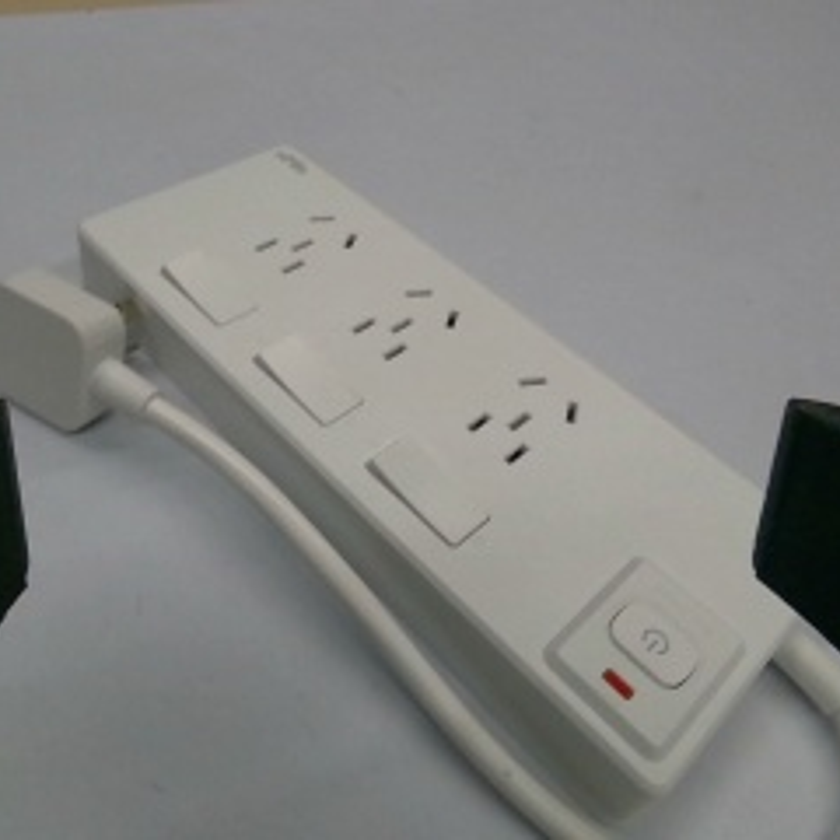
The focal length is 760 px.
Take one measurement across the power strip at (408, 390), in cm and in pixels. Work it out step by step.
True size ≈ 21.0 cm
Endpoints: (197, 179), (727, 709)
Size in the image = sqrt((727 - 197)^2 + (709 - 179)^2) = 750 px
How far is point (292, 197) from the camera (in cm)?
25.1
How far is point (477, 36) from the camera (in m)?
0.396
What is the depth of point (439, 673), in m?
0.175
